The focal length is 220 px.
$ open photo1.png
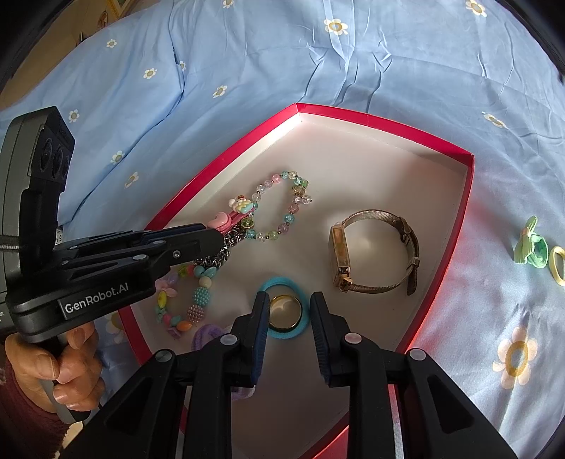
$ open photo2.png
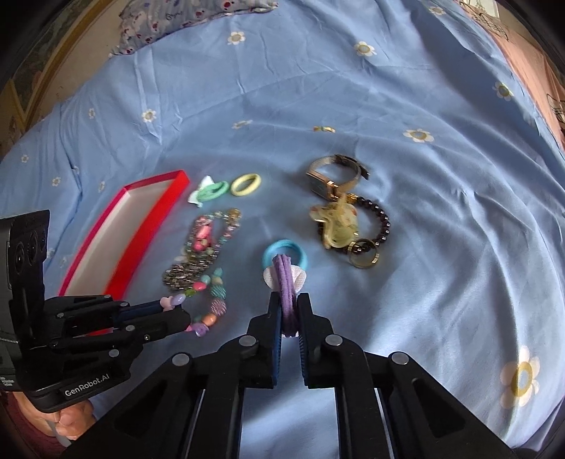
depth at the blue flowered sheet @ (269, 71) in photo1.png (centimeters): 36.9
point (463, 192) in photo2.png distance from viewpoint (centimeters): 15.7
